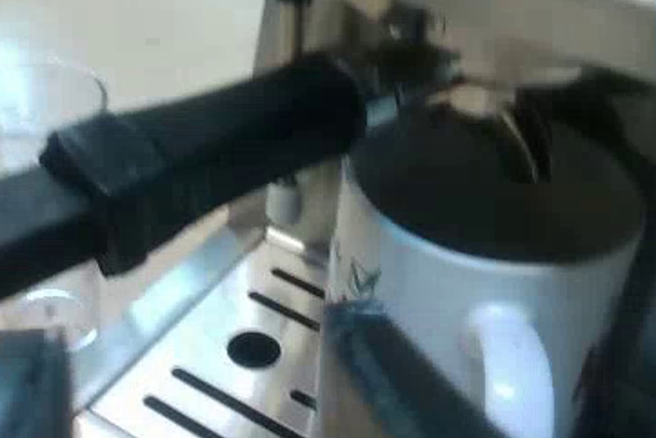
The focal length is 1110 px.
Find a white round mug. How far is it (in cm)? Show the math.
Position in the image: (498, 271)
Edge pixels: (338, 223), (612, 316)
Apparent span = √((612 - 338)² + (316 - 223)²) = 289 px
Actual span ≈ 7.6 cm
Depth = focal length · actual span / apparent span = 1110 · 7.6 / 289 = 29.2 cm
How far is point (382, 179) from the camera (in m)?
0.30
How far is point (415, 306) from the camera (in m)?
0.29
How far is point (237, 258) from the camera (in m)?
0.42
